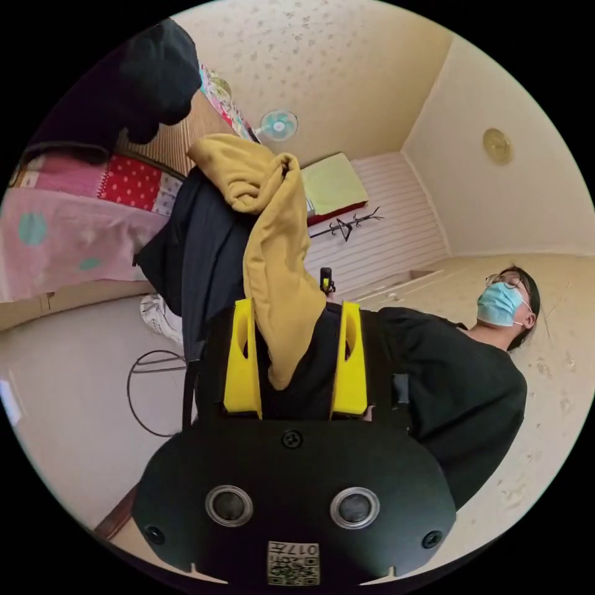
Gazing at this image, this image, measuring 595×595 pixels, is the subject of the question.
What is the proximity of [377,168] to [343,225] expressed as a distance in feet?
5.375

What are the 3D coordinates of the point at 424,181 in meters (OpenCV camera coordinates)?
(2.721, -2.676, 2.687)

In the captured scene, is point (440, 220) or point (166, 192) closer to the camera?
point (166, 192)

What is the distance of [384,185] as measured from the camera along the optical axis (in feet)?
9.795

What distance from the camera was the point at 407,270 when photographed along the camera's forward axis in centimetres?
330.3

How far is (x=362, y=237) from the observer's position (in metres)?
3.374

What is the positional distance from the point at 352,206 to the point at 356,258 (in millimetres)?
1080

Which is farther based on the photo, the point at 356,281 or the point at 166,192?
the point at 356,281

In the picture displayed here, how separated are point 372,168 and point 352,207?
1182 millimetres

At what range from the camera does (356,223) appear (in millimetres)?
3261

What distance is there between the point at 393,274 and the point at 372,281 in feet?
1.580

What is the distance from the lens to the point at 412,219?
9.953ft

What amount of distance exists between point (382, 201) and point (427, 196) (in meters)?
1.149

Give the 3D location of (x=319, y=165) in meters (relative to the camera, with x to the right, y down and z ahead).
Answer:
(0.376, -2.726, 2.809)

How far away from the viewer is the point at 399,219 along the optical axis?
310.3 centimetres

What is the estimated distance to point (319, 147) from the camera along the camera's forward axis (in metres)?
2.433

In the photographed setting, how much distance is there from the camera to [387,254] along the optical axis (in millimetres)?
3339

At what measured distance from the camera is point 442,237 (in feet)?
9.679

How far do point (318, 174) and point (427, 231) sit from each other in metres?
2.598

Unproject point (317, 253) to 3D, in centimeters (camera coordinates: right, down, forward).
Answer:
(37.0, -109.0, 365.4)
